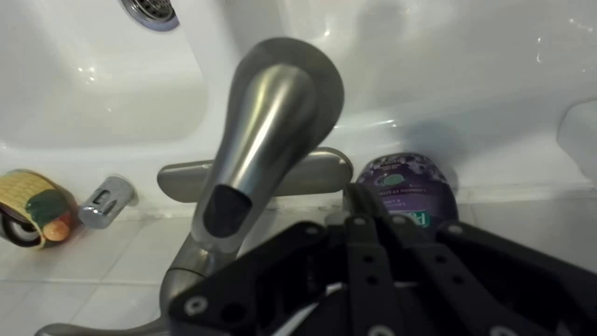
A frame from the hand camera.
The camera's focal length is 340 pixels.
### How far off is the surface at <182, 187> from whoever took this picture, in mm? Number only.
453

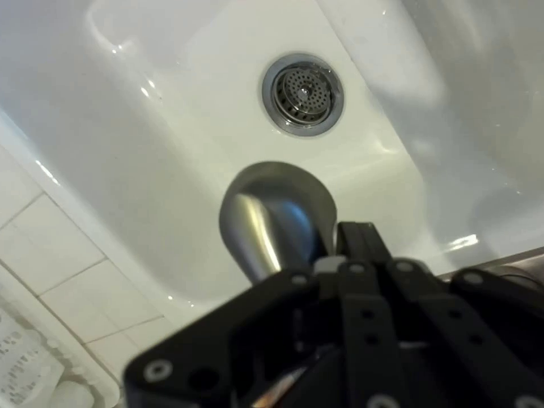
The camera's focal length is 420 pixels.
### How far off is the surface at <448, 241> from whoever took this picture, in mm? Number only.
369

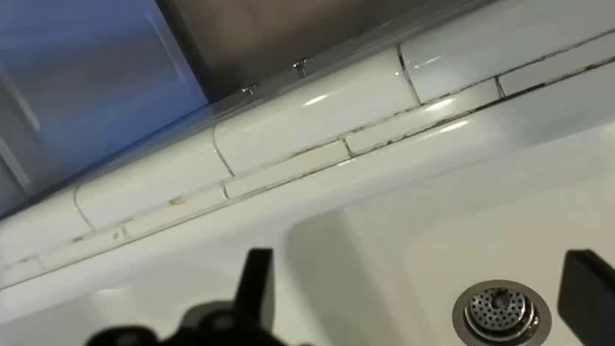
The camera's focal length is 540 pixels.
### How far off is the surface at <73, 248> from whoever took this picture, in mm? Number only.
508

